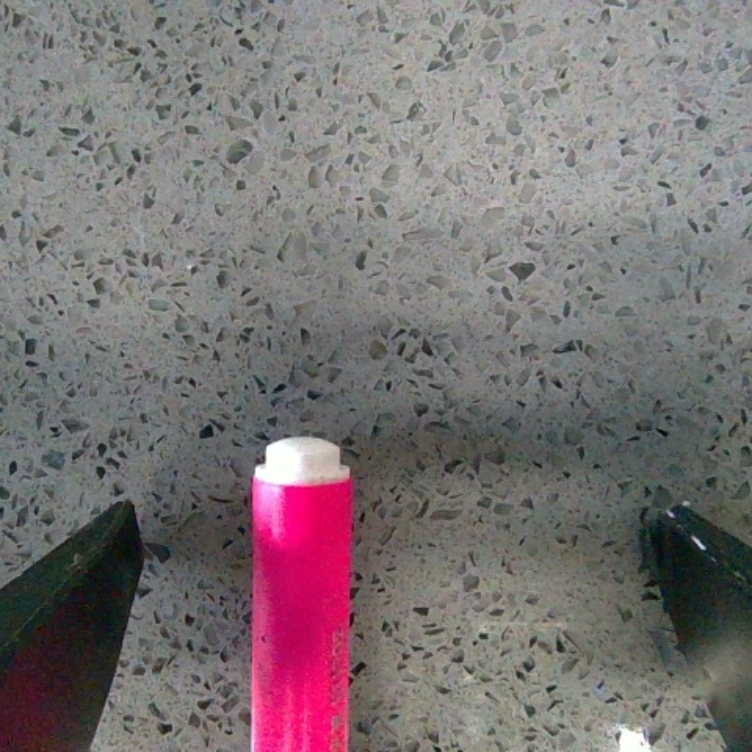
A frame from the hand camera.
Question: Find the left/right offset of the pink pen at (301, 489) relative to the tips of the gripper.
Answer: left 0.013 m

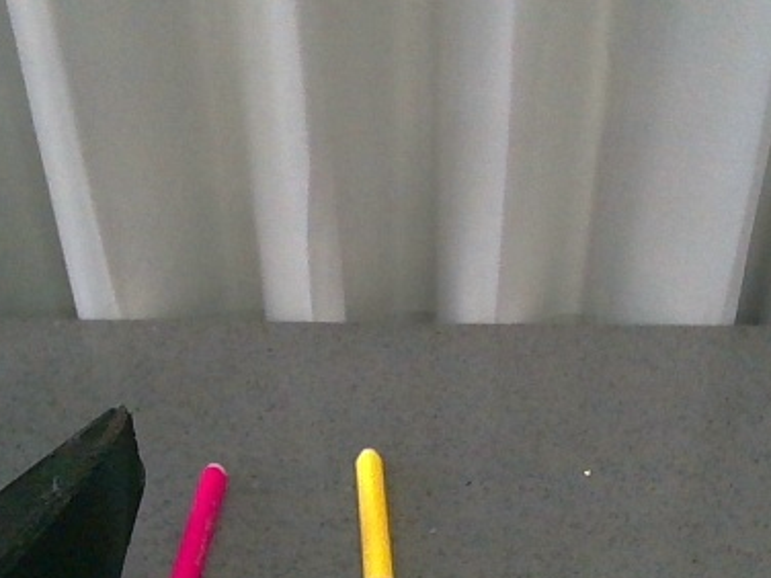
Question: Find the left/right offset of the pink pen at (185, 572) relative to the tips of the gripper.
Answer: left 0.118 m

